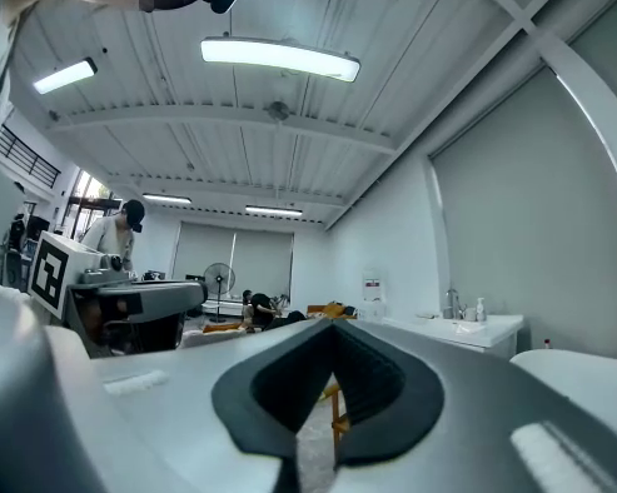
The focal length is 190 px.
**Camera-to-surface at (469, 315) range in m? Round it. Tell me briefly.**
I'd estimate 1.2 m.

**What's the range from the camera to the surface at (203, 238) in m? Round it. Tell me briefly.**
Looks like 5.1 m.

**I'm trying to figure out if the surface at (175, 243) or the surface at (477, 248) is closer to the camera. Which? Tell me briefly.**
The surface at (477, 248).

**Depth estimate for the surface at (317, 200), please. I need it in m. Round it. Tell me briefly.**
The surface at (317, 200) sits about 3.9 m away.

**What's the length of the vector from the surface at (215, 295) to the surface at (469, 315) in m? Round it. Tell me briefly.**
Approximately 5.3 m.

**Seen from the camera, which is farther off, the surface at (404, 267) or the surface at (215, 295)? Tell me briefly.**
The surface at (215, 295) lies farther out.

